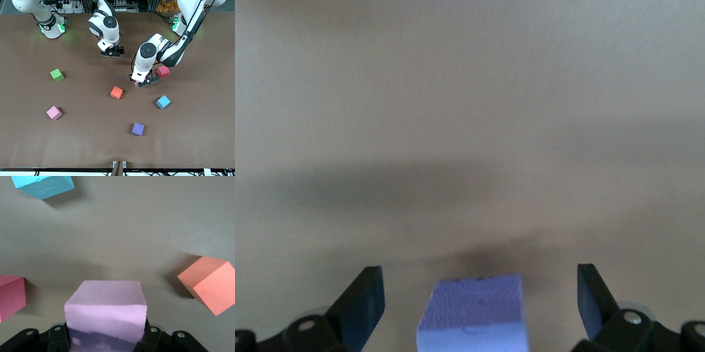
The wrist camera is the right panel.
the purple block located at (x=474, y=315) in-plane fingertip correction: Left: 0.4 centimeters, down: 2.6 centimeters.
